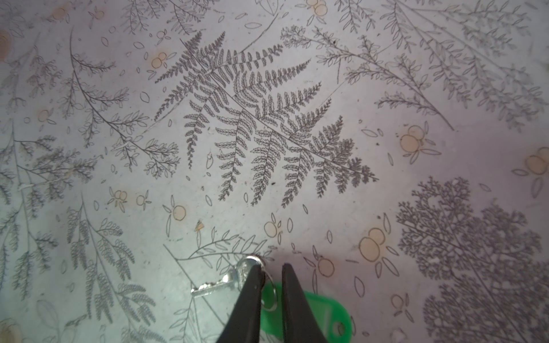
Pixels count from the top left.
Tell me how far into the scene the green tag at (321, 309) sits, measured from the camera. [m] 0.094 meters or so.
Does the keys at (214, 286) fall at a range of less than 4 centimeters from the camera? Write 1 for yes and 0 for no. 0
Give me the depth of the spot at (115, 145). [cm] The camera is 13.2 centimeters from the spot at (115, 145).
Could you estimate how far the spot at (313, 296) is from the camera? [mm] Maybe 96 millimeters.
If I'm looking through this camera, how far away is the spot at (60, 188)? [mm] Maybe 129 millimeters.
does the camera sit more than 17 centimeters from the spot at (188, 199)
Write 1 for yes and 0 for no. 0
